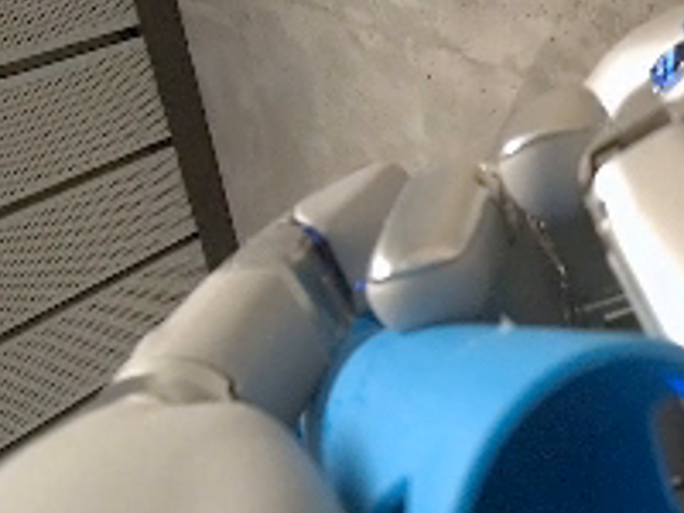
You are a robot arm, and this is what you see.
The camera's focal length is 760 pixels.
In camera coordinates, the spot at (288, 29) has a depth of 1.33m.
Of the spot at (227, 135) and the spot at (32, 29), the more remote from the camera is the spot at (227, 135).
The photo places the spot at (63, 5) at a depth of 1.42m.
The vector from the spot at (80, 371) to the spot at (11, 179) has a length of 0.38m.
